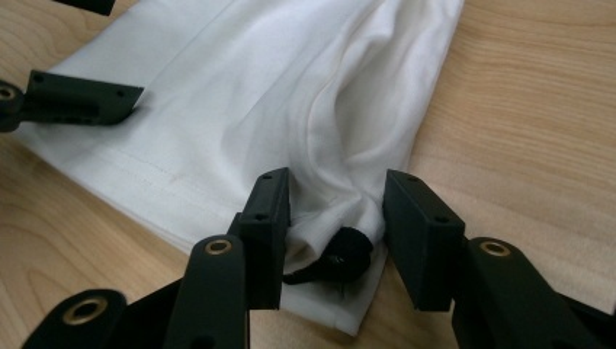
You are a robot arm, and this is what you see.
- How far off is the surface at 406,144 from the surface at 526,313?
- about 60 millimeters
- Where along the depth axis is the surface at 121,224, counting from the camera?
- about 132 millimeters
- How much farther into the scene does the surface at 100,183 lie than the surface at 526,313?
- about 83 millimeters
- Report the depth value at the surface at 342,262.
- about 84 millimeters
- Give the 3D distance separating the surface at 121,224 and the surface at 342,262.
- about 100 millimeters
- What's the range from the camera to the surface at 406,144?
- about 101 millimeters
